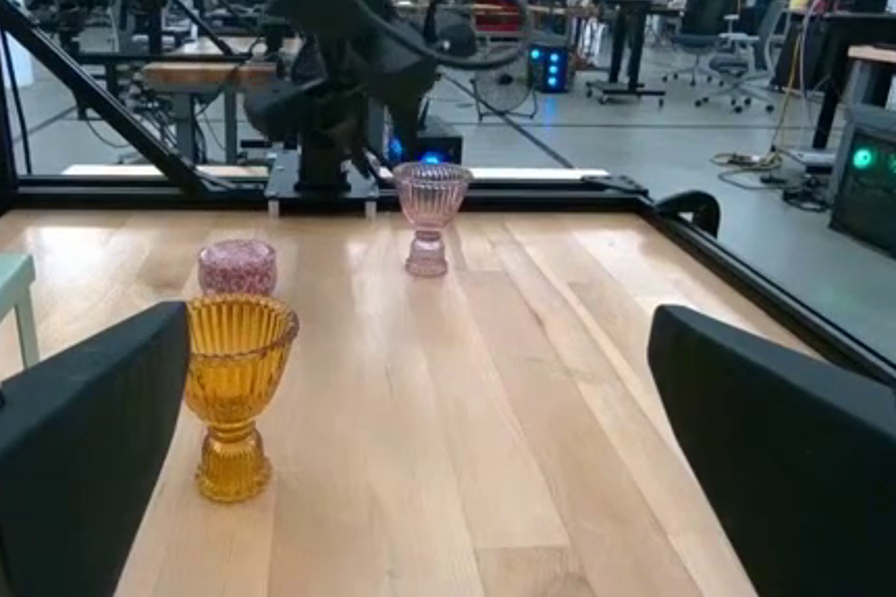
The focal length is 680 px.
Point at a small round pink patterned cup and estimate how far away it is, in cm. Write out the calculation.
Pixel: (235, 263)
Opposite edges: (200, 267), (275, 267)
Size in pixels = 275 − 200 = 75 px
Real size ≈ 5.7 cm
Depth = focal length × real size ÷ size in pixels = 680 × 5.7 ÷ 75 = 51.7 cm
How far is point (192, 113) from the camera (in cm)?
207.3
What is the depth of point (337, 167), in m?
0.764
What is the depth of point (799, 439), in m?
0.075
